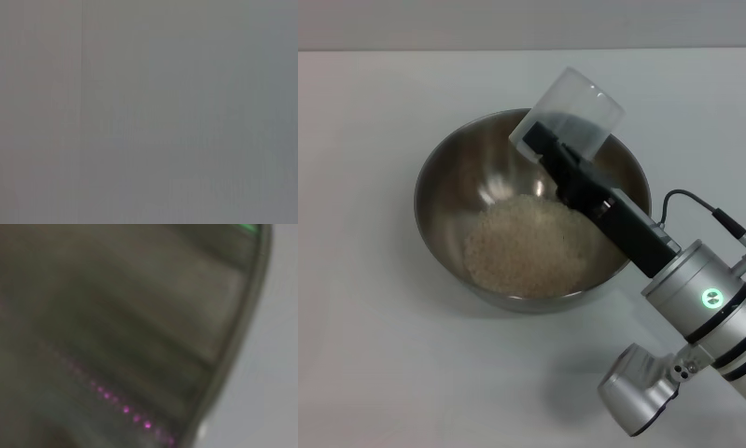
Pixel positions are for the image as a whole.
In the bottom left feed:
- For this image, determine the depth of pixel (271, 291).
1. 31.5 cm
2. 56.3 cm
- 2
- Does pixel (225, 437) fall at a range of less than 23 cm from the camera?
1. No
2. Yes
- 1
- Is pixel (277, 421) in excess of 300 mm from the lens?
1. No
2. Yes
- 2
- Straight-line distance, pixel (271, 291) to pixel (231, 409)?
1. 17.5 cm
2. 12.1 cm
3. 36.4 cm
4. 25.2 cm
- 1
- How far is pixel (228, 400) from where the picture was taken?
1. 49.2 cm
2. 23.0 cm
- 1
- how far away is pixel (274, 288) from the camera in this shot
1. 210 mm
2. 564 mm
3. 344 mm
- 2
